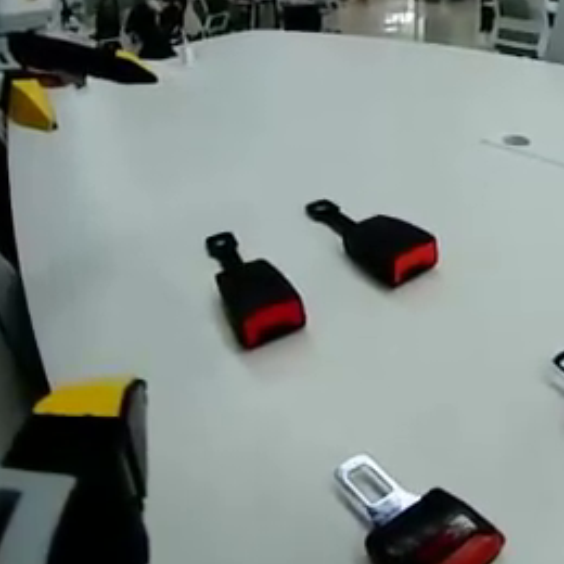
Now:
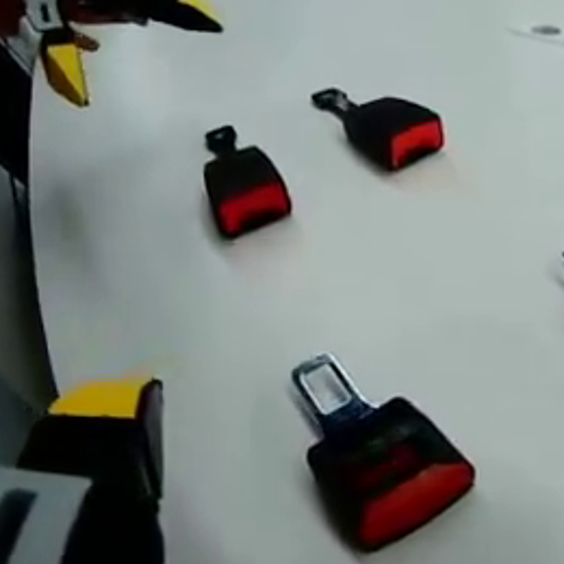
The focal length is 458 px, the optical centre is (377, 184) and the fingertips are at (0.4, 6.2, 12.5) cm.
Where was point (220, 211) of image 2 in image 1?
[241, 325]
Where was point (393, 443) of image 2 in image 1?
[440, 525]
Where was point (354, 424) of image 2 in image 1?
[400, 513]
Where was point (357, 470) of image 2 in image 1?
[411, 551]
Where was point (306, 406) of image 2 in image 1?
[352, 501]
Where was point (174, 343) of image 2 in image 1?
[211, 452]
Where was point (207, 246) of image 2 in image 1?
[228, 356]
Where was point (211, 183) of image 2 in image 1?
[228, 296]
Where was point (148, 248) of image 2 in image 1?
[166, 353]
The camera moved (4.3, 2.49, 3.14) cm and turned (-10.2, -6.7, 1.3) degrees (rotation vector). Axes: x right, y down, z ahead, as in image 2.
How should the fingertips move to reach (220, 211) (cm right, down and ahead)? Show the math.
Same point in image 1: (241, 325)
Lens distortion: noticeable, but triangulation still works here
Without the rotation = (241, 325) rotated by (10.2, 6.7, -1.3) degrees = (304, 239)
Shift in x = 304 − 220 = 84 px
Pixels from centre = 304 − 377 = -73 px
Depth = (focal length × move right − pixels from centre × move ahead) / shift = (458 × 4.3 − (-73) × 3.14) / 84 = (1969.4 − (-229.22)) / 84 = 2198.62 / 84 = 26.2 cm
Right of the camera ≈ -9.4 cm
Down from the camera ≈ 1.6 cm
From the fingertips = (right, down, depth) − fingertips = (-9.4, 1.6, 26.2) − (0.4, 6.2, 12.5) = (-9.8, -4.6, 13.7) cm
Would the fingertips close on that exact spot? no
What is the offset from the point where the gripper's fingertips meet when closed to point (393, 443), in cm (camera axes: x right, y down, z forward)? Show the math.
Same point in image 1: (440, 525)
Lens distortion: too large to triangulate
Depth by eye ≈ 13.9 cm
Right of the camera ≈ 0.6 cm
Down from the camera ≈ 8.9 cm
From the fingertips = (right, down, depth) − fingertips = (0.6, 8.9, 13.9) − (0.4, 6.2, 12.5) = (0.2, 2.7, 1.4) cm
Would the fingertips close on that exact spot? no
